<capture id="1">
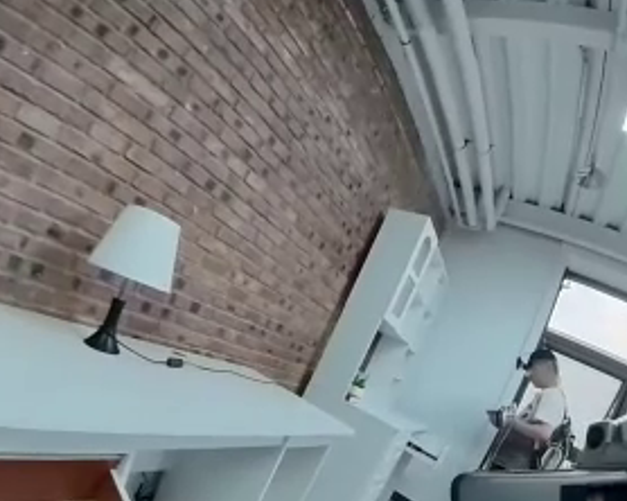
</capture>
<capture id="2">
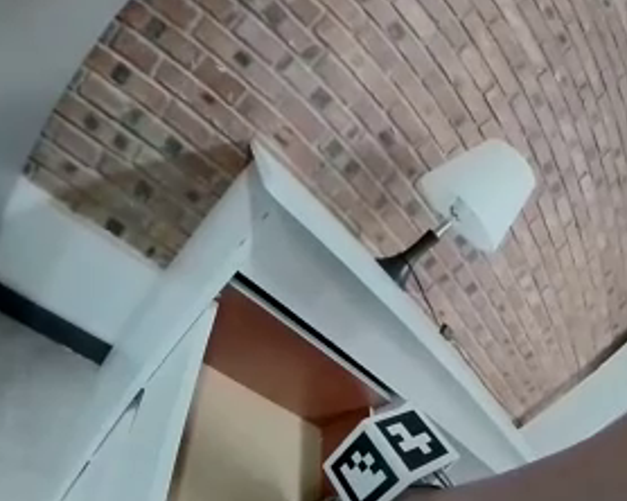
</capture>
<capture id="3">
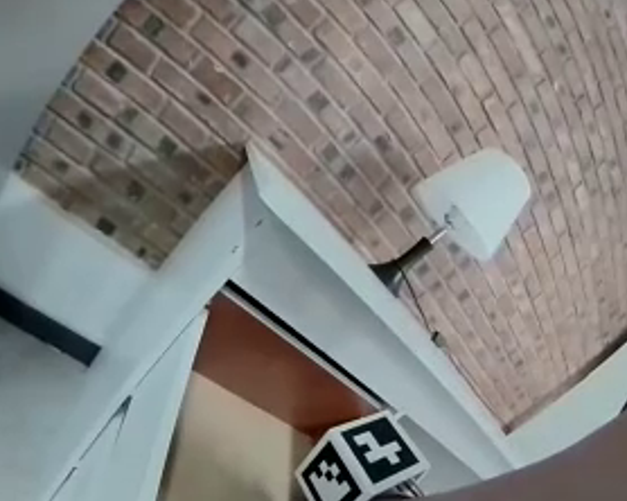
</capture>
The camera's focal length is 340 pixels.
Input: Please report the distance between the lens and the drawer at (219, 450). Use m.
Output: 0.34
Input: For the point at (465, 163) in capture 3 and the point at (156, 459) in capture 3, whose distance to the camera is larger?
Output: point at (465, 163) in capture 3
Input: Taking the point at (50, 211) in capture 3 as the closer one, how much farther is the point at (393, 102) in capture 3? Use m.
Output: 0.14
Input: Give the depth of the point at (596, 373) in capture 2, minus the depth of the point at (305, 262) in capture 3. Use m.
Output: 1.01
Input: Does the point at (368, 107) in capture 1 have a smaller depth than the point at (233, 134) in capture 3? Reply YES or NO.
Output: NO
